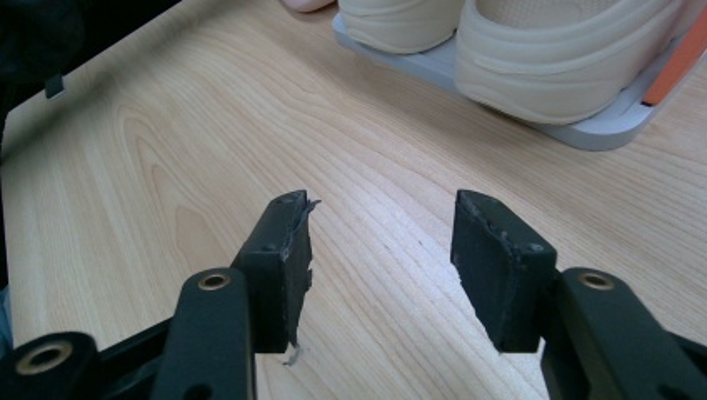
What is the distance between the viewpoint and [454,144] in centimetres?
21.7

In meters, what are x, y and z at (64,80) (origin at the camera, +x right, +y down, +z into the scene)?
(-0.338, -0.139, 0.421)

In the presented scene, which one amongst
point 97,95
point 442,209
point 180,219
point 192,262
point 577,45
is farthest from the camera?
point 97,95

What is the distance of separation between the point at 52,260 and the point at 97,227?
37 millimetres

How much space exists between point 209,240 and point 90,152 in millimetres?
185

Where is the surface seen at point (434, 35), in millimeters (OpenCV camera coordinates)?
(55, -111, 245)

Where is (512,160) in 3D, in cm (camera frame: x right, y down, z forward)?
(8.8, -2.1, 20.0)

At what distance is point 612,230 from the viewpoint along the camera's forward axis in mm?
165

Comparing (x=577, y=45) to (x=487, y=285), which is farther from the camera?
(x=577, y=45)

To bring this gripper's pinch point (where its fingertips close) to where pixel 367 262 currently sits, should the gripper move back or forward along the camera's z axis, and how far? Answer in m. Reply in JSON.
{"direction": "forward", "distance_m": 0.077}

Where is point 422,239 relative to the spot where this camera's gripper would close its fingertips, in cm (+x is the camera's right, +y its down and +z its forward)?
(2.7, 1.4, 7.6)

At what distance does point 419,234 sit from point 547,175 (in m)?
0.074

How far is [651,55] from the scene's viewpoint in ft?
0.583

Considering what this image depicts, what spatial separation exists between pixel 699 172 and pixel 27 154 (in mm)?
514

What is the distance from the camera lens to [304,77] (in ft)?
0.969

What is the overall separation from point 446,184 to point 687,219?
0.107 meters

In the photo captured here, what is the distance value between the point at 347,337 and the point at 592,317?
0.129 meters

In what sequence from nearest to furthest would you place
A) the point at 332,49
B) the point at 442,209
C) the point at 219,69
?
the point at 442,209
the point at 332,49
the point at 219,69

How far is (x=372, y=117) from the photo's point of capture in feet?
0.814

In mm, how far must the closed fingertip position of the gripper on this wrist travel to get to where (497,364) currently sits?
87

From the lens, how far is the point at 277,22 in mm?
359

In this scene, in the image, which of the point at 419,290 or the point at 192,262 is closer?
the point at 419,290

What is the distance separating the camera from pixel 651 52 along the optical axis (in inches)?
6.90

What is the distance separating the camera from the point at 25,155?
349mm

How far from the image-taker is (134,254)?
238 mm

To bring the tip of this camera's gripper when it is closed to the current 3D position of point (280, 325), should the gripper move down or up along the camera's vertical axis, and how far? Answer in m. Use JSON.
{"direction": "down", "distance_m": 0.020}

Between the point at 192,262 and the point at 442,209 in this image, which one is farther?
the point at 192,262
